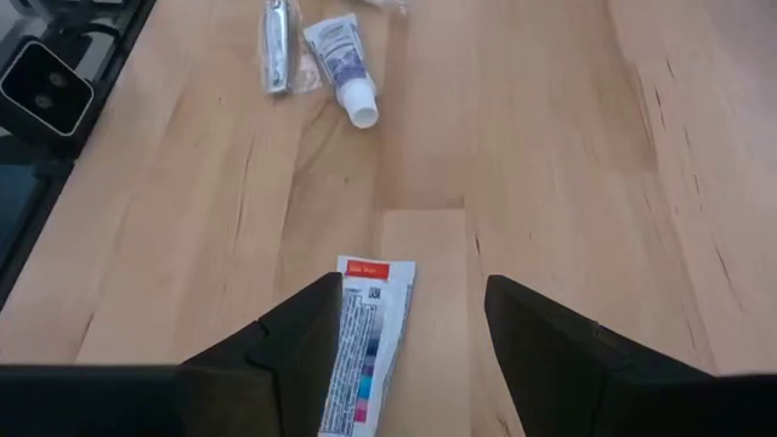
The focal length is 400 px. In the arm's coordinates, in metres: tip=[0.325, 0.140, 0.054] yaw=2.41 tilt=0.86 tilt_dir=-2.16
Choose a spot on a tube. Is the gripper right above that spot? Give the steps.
Tube: pixel (333, 40)
Where the gripper would land: (435, 338)
Offset right in the picture ≈ -0.051 m
Offset up in the picture ≈ 0.178 m
Picture right, in the arm's axes = (cos(yaw), sin(yaw)) = (cos(2.41), sin(2.41)) = (-0.744, 0.668)
Picture up, in the arm's axes = (-sin(yaw), cos(yaw)) = (-0.668, -0.744)
Move = offset right × picture right + offset up × picture up = -0.051 × (-0.744, 0.668) + 0.178 × (-0.668, -0.744) = (-0.081, -0.166) m
New position = tip + move = (0.325, 0.140) + (-0.081, -0.166) = (0.244, -0.026) m
Length of the move = √((-0.081)² + (-0.166)²) = 0.185 m
Lined up (within 0.02 m)? 0.185 ≥ 0.02, so no
